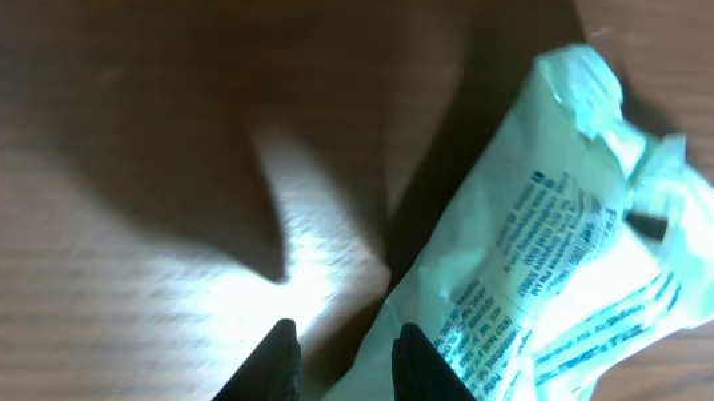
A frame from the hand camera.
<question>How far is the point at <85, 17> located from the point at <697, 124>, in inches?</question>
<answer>About 5.6 inches apart.</answer>
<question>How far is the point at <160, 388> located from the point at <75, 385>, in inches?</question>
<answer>About 0.8 inches apart.</answer>
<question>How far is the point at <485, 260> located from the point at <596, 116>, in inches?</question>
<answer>About 1.5 inches apart.</answer>
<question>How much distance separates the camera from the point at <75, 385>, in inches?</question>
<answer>4.2 inches from the camera.</answer>
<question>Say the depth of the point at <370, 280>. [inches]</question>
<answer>Around 4.4 inches.</answer>
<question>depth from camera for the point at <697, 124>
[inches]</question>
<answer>Maybe 4.5 inches.</answer>
